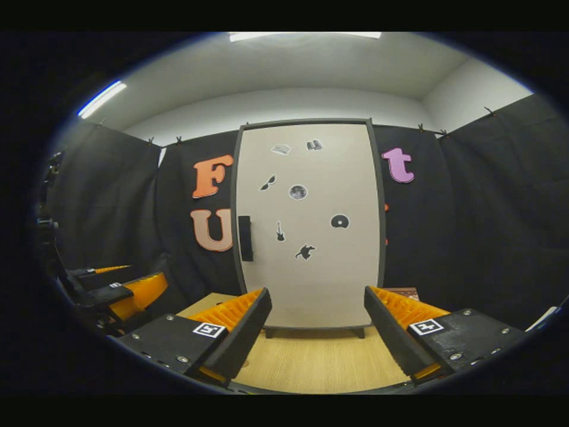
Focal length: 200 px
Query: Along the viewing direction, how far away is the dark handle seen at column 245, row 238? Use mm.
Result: Roughly 469 millimetres.
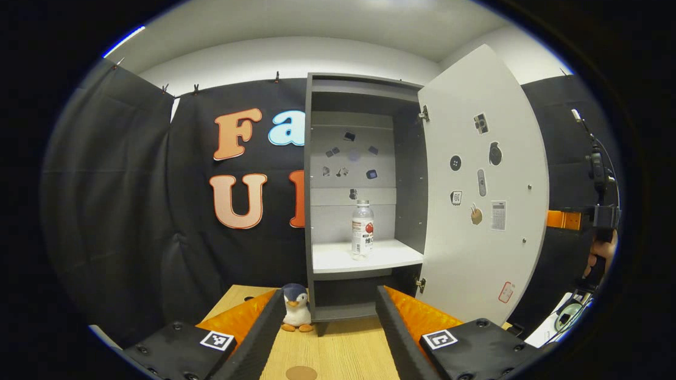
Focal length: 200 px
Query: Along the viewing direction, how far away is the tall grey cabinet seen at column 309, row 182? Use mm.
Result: Roughly 475 millimetres.
